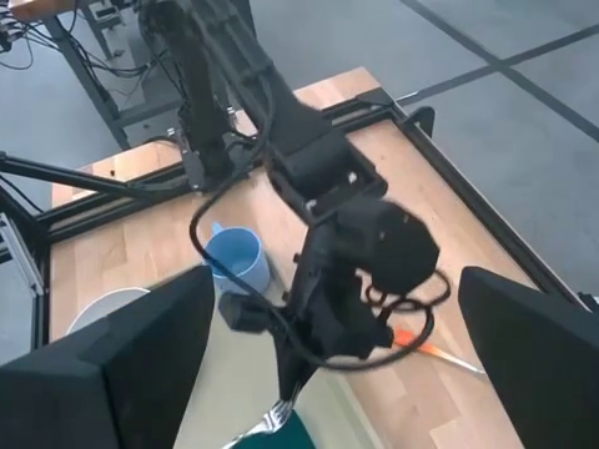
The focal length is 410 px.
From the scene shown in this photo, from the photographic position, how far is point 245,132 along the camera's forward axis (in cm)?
82.8

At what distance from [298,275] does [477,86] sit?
2.189 m

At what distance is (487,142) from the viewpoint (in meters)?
1.927

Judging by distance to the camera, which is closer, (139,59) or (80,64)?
(80,64)

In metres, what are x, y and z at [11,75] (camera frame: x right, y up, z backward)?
(-1.959, 1.015, -2.645)

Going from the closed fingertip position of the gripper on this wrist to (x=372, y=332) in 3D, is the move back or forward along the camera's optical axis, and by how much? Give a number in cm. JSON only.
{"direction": "forward", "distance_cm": 23.0}

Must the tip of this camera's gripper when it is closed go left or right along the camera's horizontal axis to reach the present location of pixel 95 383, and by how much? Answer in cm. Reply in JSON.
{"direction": "left", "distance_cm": 3.8}

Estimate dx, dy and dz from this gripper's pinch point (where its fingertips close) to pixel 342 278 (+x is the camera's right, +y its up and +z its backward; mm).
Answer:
(30, -31, -250)

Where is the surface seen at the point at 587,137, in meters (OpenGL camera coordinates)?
(1.340, 0.404, -1.878)

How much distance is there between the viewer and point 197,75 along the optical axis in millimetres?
559

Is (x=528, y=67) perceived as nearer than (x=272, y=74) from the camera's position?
No

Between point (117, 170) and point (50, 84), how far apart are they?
7.336ft

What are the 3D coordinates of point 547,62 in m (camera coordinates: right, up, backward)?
(1.376, 0.898, -2.232)

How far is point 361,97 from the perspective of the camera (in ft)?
2.785

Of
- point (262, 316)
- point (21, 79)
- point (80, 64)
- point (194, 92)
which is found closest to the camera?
point (262, 316)

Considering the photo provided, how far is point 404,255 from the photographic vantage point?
31.5 centimetres

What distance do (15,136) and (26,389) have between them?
2.767 metres

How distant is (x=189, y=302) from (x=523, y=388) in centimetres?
7.4

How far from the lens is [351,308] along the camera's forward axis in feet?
1.142

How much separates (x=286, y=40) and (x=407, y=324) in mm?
2521

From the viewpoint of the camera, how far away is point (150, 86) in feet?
7.092

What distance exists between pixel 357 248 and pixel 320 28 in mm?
2761

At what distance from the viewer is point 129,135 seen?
6.913 feet

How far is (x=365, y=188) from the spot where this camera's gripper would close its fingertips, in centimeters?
26.0

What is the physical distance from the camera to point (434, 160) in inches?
29.31

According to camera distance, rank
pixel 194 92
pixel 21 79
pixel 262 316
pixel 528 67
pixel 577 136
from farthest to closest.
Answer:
pixel 21 79, pixel 528 67, pixel 577 136, pixel 194 92, pixel 262 316

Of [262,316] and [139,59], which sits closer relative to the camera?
[262,316]
